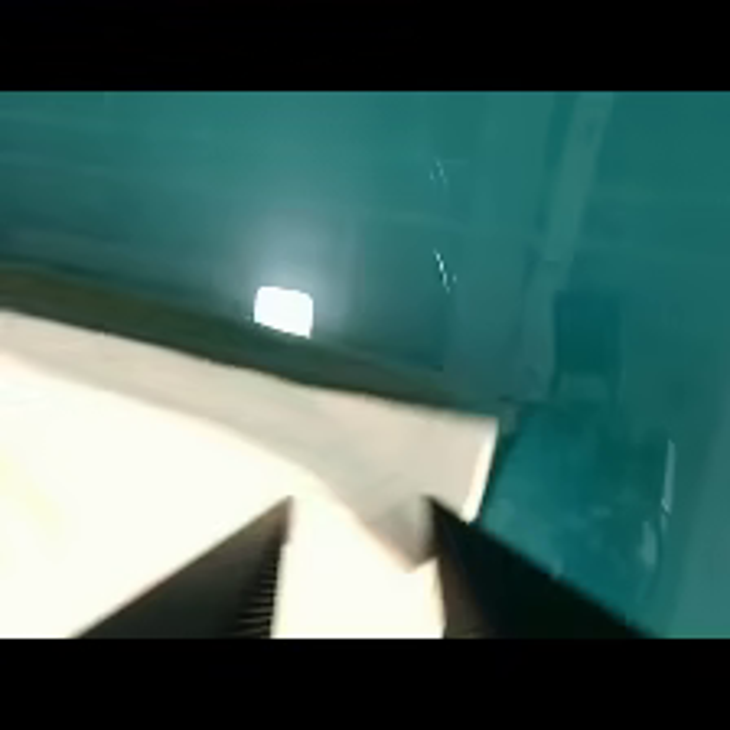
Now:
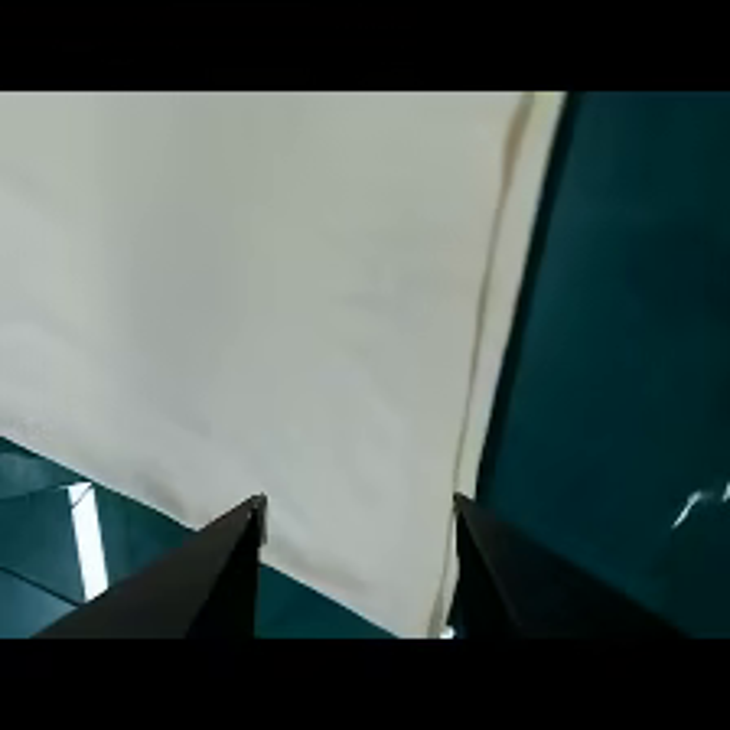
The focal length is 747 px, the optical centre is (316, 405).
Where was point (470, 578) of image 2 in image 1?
on the gripper
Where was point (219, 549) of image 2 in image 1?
on the gripper
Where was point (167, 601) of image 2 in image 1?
on the gripper
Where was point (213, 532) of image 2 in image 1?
on the gripper
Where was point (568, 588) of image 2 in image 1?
on the gripper
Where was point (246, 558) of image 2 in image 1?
on the gripper
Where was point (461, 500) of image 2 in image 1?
on the gripper
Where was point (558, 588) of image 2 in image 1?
on the gripper
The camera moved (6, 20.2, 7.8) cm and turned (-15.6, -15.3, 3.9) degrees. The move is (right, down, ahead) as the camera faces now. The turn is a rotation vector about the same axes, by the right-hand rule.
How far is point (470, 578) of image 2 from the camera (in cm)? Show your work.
Match in image 1: it moves with the camera, so can't triangulate
Depth ≈ 14.6 cm
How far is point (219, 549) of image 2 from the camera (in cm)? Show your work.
Match in image 1: it moves with the camera, so can't triangulate
Depth ≈ 13.6 cm
